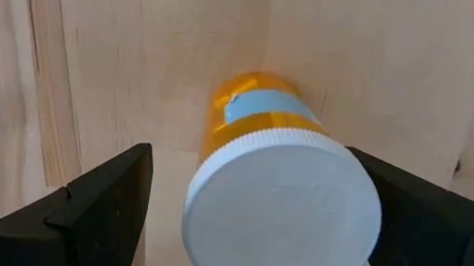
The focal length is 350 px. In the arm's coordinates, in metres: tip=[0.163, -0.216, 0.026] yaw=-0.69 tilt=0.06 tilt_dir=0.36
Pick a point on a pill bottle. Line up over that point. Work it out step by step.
Pill bottle: at (275, 192)
Spot straight below the gripper: (250, 164)
Gap right in the picture ~ 0.000 m
Gap up in the picture ~ 0.013 m, after correcting for the viewing angle (in raw pixels, the point is below the landing spot)
Picture right, in the arm's axes = (cos(yaw), sin(yaw)) = (cos(-0.69), sin(-0.69)) = (0.771, -0.637)
Picture up, in the arm's axes = (-sin(yaw), cos(yaw)) = (0.637, 0.771)
Move = gap right * picture right + gap up * picture up = 0.000 * (0.771, -0.637) + 0.013 * (0.637, 0.771) = (0.008, 0.010) m
New position = tip + move = (0.163, -0.216) + (0.008, 0.010) = (0.171, -0.206) m
Length of the move = sqrt(0.008**2 + 0.010**2) = 0.013 m
Lined up to begin with (within 0.02 m)? 0.013 < 0.02, so yes
